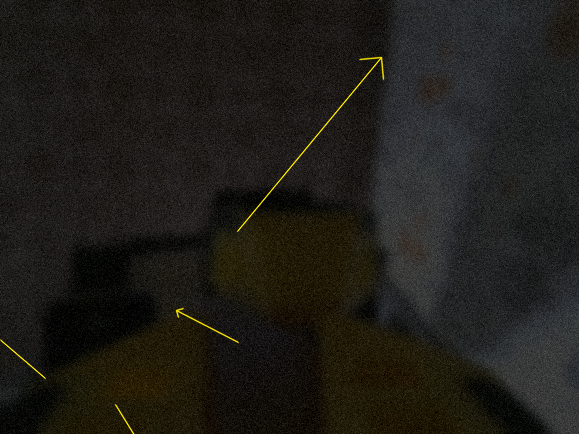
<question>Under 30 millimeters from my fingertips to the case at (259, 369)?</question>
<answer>Yes.</answer>
